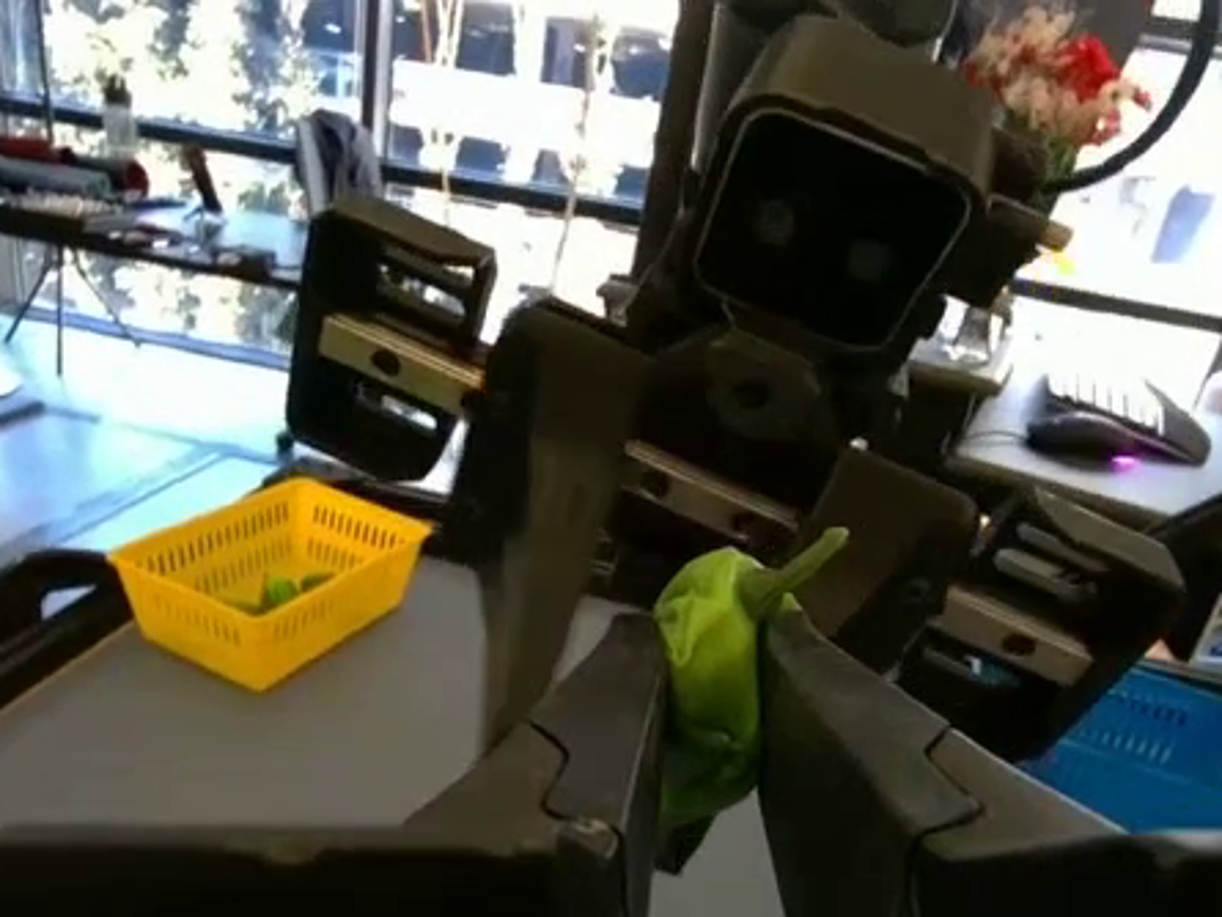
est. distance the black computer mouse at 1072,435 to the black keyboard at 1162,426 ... 17 cm
